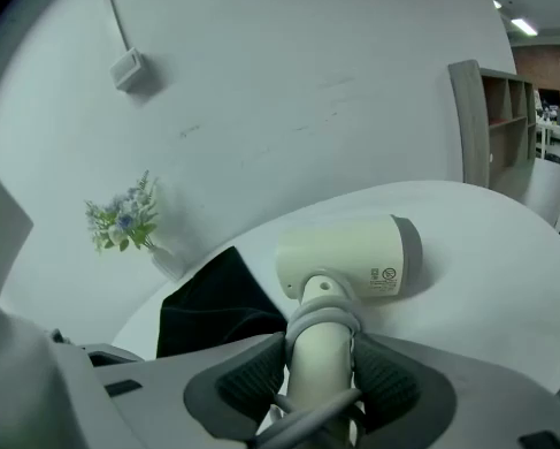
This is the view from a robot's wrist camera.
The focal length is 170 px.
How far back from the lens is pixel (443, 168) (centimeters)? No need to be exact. 53 centimeters.
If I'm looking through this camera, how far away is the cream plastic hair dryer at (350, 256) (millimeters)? 124 millimeters.
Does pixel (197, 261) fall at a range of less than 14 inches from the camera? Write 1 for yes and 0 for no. 0
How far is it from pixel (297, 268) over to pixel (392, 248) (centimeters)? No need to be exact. 8 centimeters.
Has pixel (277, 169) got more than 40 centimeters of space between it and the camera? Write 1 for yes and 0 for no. 1
